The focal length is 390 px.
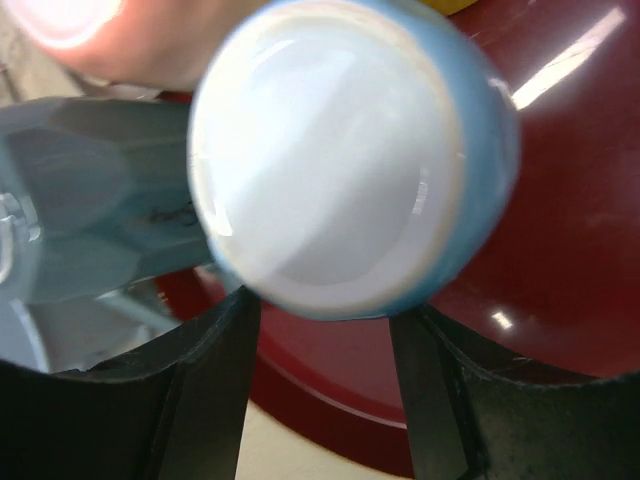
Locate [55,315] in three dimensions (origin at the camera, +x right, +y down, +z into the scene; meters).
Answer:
(-0.124, 0.032, 0.177)

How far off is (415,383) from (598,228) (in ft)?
0.312

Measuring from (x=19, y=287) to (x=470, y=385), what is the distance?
136 millimetres

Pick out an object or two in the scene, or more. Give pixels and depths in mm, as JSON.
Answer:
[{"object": "dark red plate", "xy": [560, 200], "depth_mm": 146}, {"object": "light blue mug", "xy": [340, 160], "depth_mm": 98}]

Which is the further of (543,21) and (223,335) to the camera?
(543,21)

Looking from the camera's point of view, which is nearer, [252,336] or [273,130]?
[273,130]

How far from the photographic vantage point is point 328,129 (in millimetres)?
99

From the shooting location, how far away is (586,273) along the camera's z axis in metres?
0.148

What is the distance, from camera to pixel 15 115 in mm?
123

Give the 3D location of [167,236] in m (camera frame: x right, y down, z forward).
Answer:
(-0.061, -0.004, 0.149)

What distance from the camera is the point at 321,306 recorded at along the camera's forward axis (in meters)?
0.108

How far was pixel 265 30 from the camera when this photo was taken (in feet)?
0.328

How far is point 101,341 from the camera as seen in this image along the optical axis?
19.7 centimetres

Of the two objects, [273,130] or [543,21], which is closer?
[273,130]

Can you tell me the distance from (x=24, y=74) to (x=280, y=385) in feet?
0.946

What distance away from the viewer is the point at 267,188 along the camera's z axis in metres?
0.107

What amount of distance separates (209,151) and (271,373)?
153 mm

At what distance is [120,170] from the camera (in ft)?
0.426
